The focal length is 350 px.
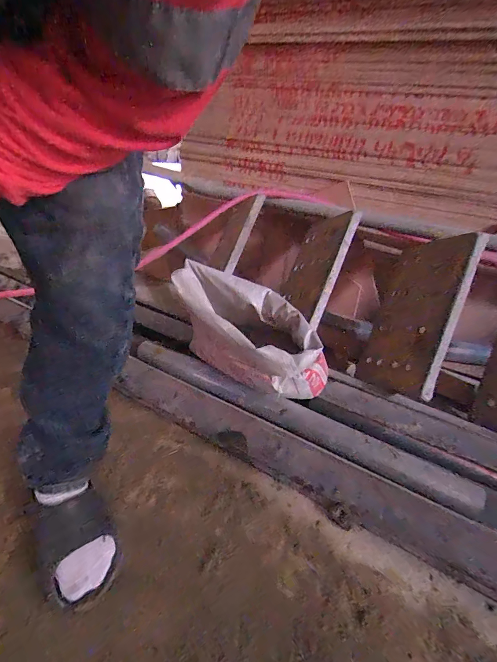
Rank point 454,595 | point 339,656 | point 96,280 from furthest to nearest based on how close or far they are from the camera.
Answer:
point 454,595, point 339,656, point 96,280

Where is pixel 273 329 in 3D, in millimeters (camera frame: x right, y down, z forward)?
(59, -3, 831)

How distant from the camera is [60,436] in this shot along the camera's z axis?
55.0 centimetres

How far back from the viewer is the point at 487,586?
21.85 inches

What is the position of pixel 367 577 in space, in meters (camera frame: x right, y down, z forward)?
(0.191, 0.396, 0.559)

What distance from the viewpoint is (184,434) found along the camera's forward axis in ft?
2.561

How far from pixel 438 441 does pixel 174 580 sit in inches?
22.22

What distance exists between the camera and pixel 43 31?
0.240m

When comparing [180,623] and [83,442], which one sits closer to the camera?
[180,623]

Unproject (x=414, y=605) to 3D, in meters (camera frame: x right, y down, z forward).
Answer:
(0.254, 0.422, 0.533)

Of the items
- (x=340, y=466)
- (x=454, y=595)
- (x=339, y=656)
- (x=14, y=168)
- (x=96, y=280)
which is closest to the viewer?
(x=14, y=168)

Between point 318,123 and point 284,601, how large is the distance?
1199mm

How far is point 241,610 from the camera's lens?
1.663 ft

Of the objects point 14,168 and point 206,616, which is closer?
point 14,168

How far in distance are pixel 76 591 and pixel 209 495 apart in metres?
0.251

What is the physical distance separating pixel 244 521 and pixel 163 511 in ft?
0.482

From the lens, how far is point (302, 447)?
72.9 cm

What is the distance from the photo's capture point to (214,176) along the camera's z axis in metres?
1.377

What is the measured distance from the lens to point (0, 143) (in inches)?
10.48

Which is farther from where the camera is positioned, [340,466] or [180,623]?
[340,466]

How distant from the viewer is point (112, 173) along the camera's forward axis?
33.6 centimetres

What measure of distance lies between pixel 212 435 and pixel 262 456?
123mm

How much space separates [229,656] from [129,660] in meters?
0.127
